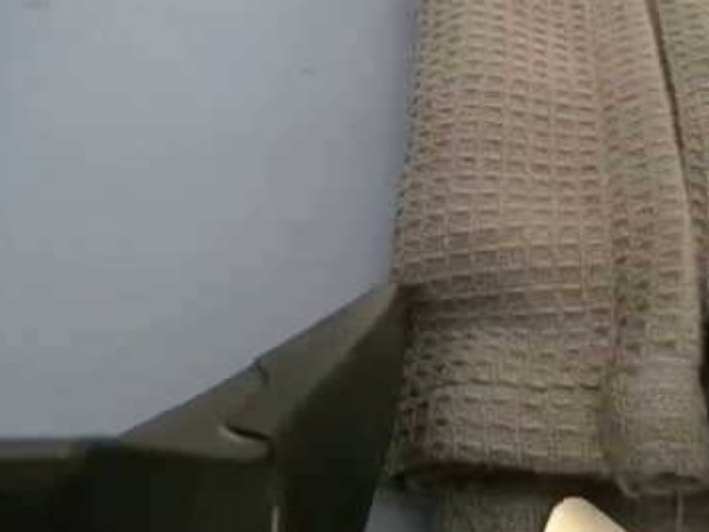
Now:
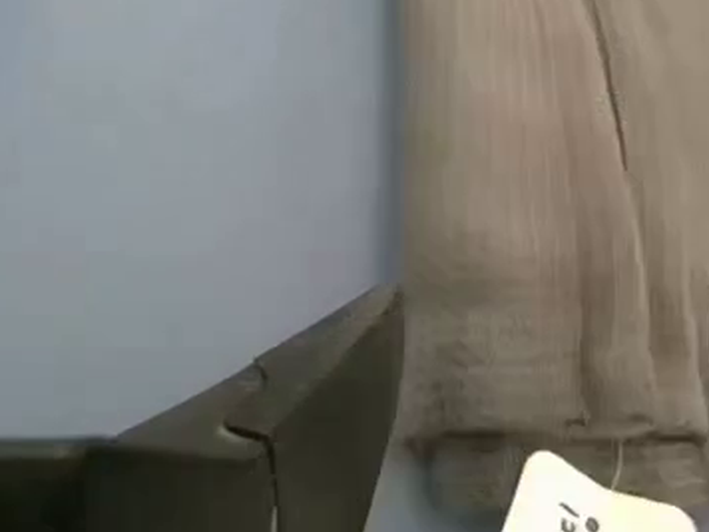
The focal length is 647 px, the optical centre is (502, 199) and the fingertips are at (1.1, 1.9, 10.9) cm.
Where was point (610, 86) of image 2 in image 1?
[661, 53]
